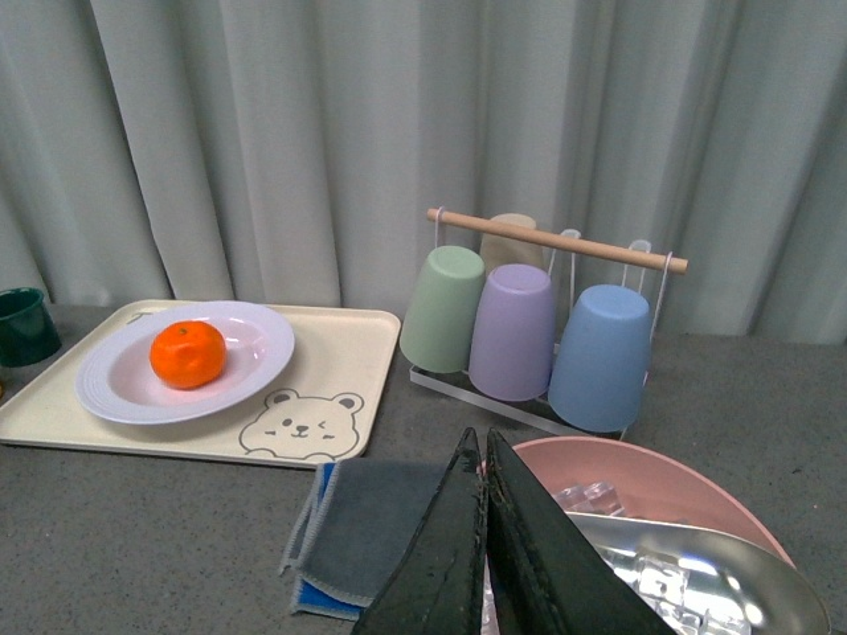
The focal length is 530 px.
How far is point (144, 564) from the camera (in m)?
0.395
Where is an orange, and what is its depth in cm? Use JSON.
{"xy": [189, 351], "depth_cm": 54.4}
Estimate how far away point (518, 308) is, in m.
0.432
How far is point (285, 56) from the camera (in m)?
0.525
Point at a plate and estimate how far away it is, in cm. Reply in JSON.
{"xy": [119, 389], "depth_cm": 53.8}
